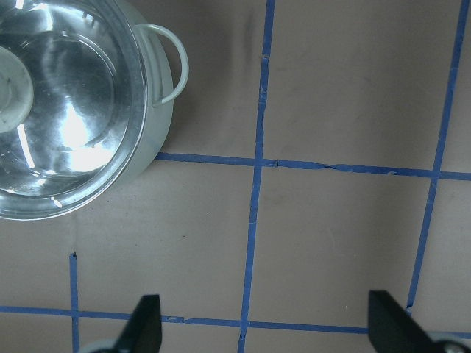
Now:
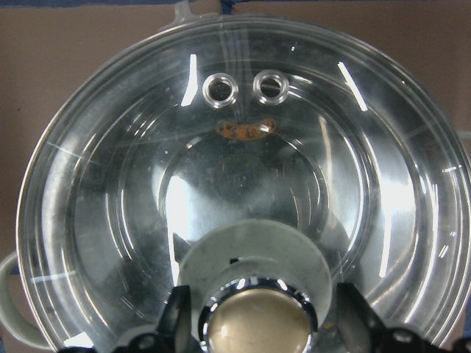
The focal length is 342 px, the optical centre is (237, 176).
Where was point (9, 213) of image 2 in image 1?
out of view
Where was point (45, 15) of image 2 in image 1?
out of view
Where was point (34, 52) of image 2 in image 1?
out of view
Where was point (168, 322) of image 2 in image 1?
on the gripper
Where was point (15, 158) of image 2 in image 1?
out of view
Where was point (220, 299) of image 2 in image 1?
out of view
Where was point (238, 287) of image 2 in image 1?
out of view
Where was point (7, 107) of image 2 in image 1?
out of view
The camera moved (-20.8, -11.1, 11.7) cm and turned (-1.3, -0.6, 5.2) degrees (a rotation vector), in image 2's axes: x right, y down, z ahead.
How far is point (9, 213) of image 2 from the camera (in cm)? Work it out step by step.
Match in image 1: out of view, so can't triangulate
Estimated depth ≈ 31.8 cm
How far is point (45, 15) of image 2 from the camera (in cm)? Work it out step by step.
Match in image 1: out of view, so can't triangulate
Estimated depth ≈ 27.9 cm
